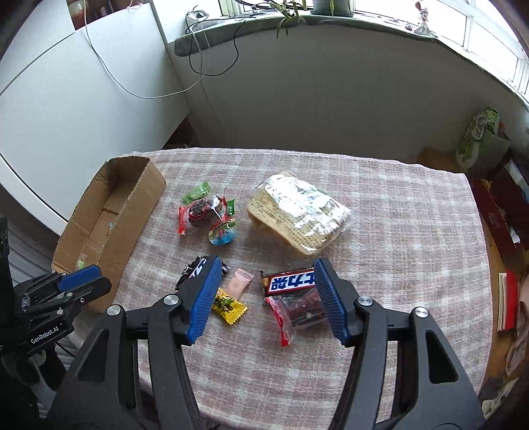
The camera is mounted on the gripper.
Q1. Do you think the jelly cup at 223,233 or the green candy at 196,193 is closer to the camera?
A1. the jelly cup

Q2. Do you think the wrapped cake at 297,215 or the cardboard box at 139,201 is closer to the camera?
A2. the wrapped cake

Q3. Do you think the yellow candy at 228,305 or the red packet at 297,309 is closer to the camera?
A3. the red packet

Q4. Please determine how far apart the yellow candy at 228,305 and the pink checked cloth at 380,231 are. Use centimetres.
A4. ~20.7 centimetres

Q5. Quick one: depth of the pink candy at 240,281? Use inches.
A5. ~9.0 inches

